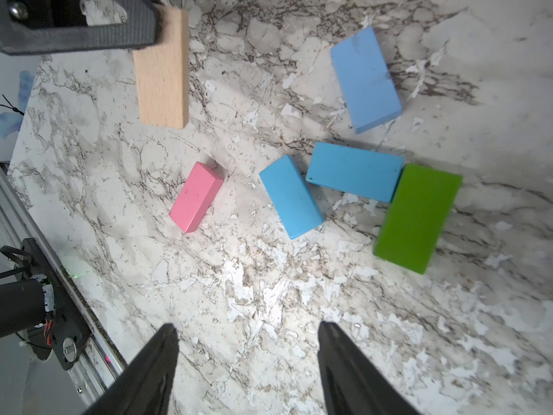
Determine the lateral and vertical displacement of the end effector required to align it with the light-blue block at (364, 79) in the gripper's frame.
83 millimeters to the right and 89 millimeters up
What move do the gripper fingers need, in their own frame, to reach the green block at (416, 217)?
108 millimeters to the right, 17 millimeters up and 66 millimeters forward
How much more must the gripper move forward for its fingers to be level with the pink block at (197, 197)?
~139 millimeters
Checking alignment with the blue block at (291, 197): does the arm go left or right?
right
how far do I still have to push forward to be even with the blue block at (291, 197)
~104 millimeters
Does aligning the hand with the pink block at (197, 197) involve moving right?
no
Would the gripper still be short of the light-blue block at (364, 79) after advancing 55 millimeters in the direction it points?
yes
